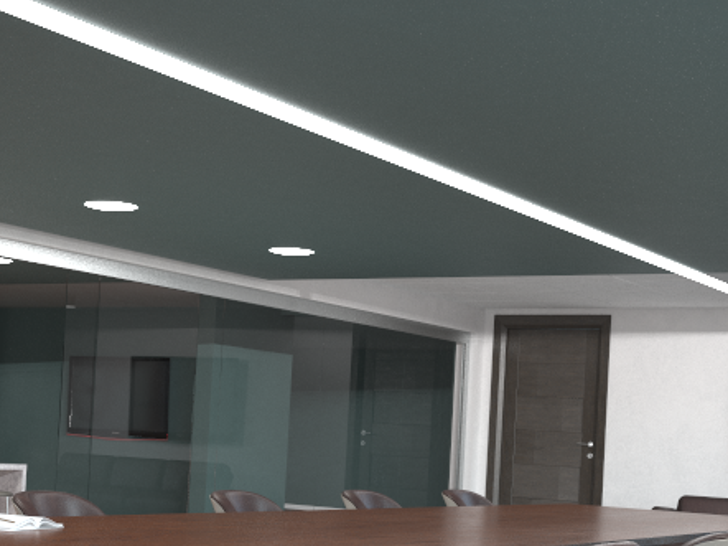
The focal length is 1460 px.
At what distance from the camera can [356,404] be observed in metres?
11.0

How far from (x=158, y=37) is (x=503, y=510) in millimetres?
3769

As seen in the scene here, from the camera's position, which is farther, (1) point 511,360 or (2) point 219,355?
(1) point 511,360

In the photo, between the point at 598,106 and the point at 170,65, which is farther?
the point at 598,106

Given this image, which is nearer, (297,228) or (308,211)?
(308,211)

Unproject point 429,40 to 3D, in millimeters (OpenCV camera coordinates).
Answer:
(162, -589, 3821)

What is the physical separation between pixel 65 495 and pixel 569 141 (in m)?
2.15

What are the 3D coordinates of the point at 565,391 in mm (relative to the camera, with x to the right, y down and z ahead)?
(1686, 1001, 12393)

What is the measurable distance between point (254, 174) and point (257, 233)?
170 cm

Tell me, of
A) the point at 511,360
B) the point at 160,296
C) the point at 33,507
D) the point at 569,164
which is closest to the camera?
the point at 33,507

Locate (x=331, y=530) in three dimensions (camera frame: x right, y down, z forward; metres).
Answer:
(-0.10, 0.84, 4.73)

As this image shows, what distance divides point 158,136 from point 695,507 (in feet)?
22.7

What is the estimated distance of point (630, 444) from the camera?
1202 cm

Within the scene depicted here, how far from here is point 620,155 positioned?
518 cm

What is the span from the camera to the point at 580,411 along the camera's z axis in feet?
40.4

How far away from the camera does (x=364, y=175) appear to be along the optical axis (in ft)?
18.9

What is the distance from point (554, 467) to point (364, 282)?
2.64 m

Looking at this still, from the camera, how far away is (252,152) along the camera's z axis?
5.38 m

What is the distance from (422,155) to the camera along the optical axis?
532cm

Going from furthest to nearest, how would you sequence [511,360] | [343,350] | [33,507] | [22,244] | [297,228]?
[511,360] → [343,350] → [22,244] → [297,228] → [33,507]

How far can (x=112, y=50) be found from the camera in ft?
13.0

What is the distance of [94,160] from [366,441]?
5816 mm

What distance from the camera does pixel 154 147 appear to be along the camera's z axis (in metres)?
5.37
